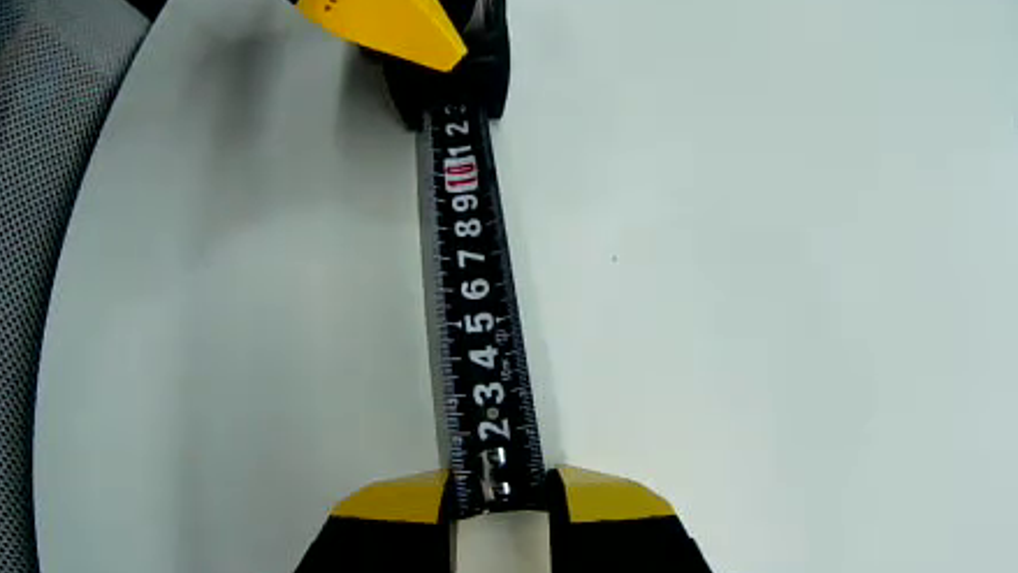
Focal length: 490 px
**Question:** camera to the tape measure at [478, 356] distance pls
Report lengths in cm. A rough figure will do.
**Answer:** 13 cm

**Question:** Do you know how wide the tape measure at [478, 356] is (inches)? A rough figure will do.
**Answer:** 1 in

